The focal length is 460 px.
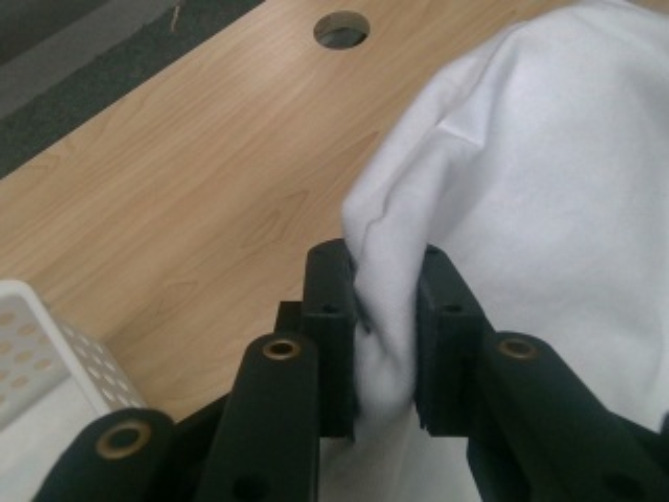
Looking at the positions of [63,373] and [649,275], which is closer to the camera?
[649,275]

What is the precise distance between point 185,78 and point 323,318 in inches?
14.60

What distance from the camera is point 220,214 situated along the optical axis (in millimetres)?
322

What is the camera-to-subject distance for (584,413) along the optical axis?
56 millimetres

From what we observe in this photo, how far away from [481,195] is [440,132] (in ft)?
0.053

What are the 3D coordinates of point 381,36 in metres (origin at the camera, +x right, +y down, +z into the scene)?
(0.040, -0.184, 0.388)

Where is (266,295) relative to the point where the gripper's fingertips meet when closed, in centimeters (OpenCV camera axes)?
(-5.2, 2.1, 17.8)

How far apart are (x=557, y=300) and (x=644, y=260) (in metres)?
0.022

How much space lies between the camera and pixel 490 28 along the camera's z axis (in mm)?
381

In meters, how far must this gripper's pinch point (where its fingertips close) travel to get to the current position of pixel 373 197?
0.024

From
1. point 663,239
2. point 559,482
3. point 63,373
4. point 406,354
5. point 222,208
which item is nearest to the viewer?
point 559,482

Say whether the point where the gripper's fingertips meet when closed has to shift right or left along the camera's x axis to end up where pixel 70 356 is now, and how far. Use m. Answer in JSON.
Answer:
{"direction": "left", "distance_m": 0.124}

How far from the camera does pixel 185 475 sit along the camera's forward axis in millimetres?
61

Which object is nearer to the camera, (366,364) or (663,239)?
(366,364)

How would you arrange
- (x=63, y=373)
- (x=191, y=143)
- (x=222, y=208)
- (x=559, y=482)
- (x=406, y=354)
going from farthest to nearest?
(x=191, y=143) > (x=222, y=208) > (x=63, y=373) > (x=406, y=354) > (x=559, y=482)

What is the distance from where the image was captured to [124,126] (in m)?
0.367

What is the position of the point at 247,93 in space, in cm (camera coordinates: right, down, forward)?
(-7.2, -13.0, 37.2)

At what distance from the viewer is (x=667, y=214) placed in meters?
0.113

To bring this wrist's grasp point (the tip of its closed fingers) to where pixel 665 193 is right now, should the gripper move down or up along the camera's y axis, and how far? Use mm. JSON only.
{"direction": "up", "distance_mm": 22}

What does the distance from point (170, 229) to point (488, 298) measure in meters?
0.270

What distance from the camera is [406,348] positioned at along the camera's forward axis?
0.082 m

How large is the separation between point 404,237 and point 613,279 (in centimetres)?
4.8

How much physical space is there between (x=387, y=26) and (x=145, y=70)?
109.5 cm

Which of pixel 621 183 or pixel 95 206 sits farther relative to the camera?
pixel 95 206

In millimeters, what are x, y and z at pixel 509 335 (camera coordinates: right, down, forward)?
(28, 14, 74)

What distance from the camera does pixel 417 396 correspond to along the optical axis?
81 mm

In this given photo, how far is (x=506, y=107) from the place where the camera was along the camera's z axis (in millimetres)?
98
